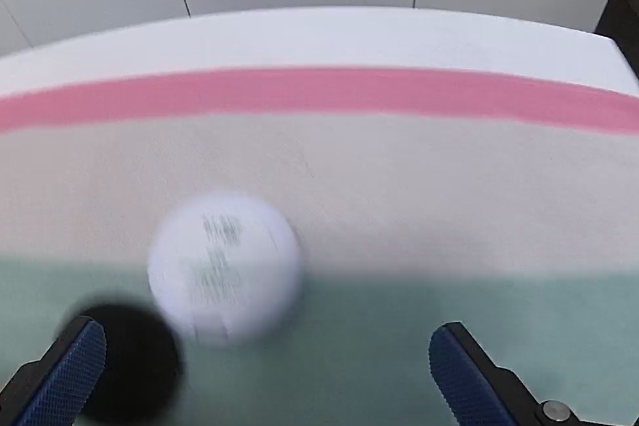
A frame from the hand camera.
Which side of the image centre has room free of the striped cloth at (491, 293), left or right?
left

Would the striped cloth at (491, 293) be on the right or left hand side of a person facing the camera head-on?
left

